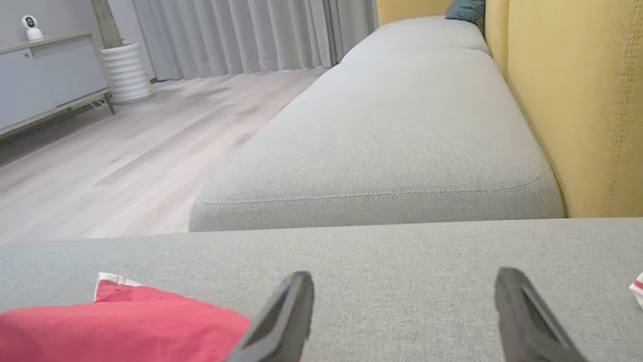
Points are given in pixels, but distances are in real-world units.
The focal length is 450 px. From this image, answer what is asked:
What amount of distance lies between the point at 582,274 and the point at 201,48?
4197 millimetres

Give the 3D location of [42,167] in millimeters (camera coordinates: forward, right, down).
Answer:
(2356, -1292, -51)

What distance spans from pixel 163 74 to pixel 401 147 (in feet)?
13.204

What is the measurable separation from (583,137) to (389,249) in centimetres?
32.5

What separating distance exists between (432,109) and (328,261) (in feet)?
1.736

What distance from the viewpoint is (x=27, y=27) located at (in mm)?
3050

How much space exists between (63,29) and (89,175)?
5.708ft

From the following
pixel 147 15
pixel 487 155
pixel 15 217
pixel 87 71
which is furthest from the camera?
pixel 147 15

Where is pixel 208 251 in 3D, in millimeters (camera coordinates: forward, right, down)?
(470, -112, 72)

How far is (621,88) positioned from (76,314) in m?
0.532

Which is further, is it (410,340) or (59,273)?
(59,273)

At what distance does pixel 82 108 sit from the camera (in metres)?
3.485

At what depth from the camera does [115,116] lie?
3194 millimetres

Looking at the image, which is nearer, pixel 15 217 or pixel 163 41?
pixel 15 217

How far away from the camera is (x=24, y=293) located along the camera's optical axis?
1.488 feet

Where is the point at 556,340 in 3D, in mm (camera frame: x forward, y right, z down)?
(75, 43, 29)

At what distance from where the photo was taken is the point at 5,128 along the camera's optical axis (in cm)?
253.0

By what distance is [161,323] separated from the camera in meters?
0.260

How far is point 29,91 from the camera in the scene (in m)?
2.692

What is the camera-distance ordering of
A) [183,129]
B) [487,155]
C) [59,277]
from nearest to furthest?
[59,277] → [487,155] → [183,129]

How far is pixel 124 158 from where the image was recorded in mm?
2268

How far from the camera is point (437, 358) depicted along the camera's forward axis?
0.846 ft

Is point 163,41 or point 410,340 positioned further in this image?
point 163,41
